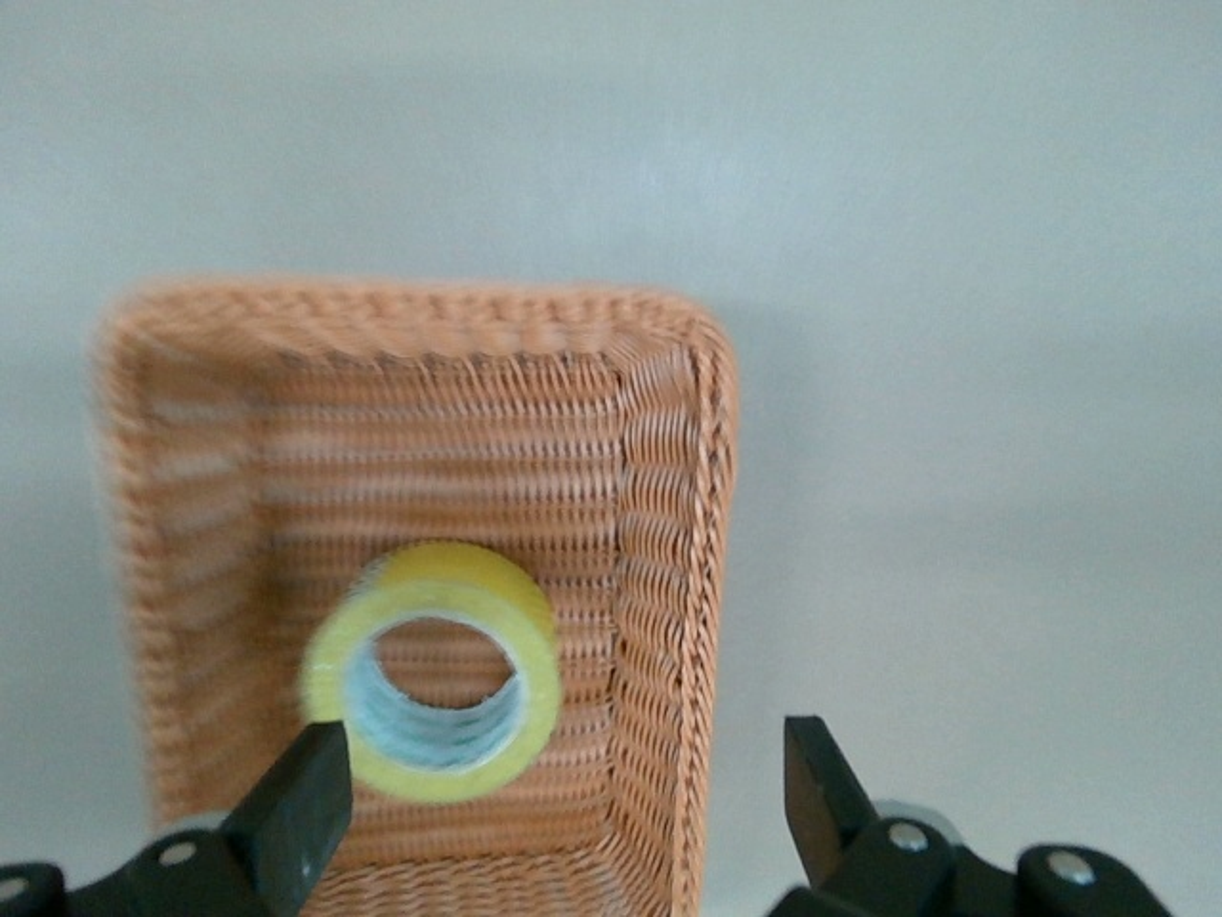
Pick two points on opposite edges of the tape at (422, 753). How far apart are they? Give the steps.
Real size ≈ 11.0 cm
Edges: (347, 598), (537, 754)
Apparent size = √((537 − 347)² + (754 − 598)²) = 246 px
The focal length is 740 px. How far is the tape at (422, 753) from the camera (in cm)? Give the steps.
Distance = focal length × real size ÷ apparent size = 740 × 11.0 ÷ 246 = 33.1 cm
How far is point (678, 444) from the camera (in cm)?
31.6
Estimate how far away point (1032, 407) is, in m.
0.370
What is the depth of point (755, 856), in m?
0.422
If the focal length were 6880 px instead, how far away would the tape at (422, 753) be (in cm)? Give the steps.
Distance = focal length × real size ÷ apparent size = 6880 × 11.0 ÷ 246 = 307.6 cm
